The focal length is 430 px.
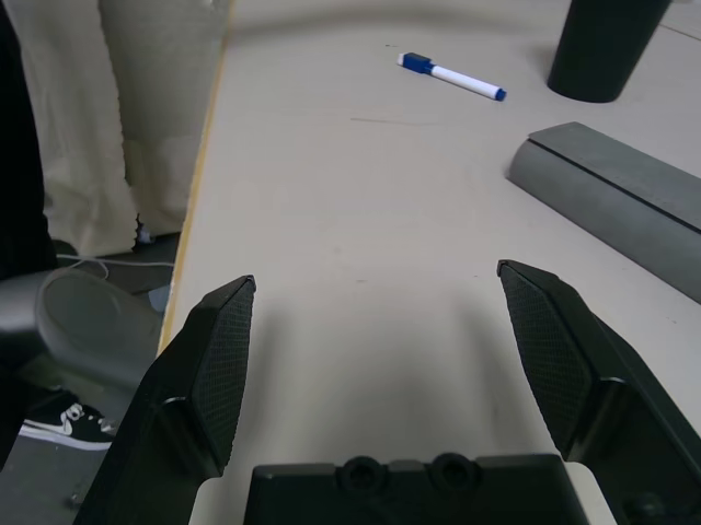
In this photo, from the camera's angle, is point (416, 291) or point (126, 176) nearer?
point (416, 291)

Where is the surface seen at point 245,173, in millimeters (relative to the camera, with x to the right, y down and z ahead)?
(-58, -52, 250)

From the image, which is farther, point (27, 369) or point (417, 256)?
point (27, 369)

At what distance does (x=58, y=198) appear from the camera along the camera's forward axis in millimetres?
1077

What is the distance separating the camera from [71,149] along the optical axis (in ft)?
3.38

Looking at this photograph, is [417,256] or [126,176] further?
[126,176]

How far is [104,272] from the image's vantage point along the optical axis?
3.628 ft

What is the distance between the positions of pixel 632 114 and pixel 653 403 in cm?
36.4

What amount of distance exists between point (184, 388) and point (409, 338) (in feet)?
0.33

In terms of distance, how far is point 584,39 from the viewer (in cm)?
34.1

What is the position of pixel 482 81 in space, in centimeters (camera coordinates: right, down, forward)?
(12.5, -16.5, 39.0)

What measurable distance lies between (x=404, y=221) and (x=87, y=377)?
277 millimetres

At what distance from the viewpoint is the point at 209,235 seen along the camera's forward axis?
8.13 inches

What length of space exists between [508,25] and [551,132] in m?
0.39

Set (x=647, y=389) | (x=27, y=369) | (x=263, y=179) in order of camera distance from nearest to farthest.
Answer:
(x=647, y=389) → (x=263, y=179) → (x=27, y=369)

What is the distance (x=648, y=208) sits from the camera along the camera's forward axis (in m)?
0.20

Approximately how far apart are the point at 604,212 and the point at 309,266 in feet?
0.49

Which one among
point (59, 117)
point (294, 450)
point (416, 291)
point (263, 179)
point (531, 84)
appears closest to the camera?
point (294, 450)

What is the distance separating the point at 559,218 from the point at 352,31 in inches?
14.28

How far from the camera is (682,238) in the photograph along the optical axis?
0.19m

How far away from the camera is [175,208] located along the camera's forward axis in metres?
1.19

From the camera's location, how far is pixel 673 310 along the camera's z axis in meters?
0.18

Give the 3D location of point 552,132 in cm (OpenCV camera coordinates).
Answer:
(11.9, -7.4, 24.5)
